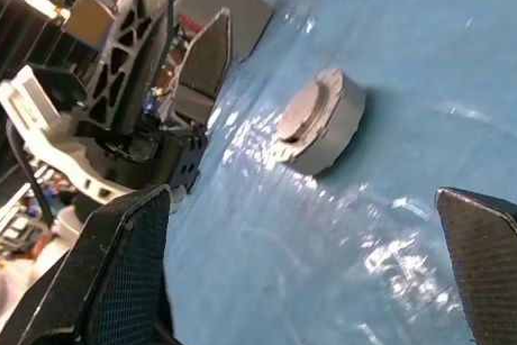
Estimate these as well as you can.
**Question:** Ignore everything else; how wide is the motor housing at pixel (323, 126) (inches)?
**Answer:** 3.4 in.

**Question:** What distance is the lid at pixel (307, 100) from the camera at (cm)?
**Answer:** 37.8 cm.

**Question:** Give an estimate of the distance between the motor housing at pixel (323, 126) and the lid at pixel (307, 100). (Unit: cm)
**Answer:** 4.0 cm.

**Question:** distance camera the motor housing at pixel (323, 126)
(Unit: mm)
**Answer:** 347 mm.

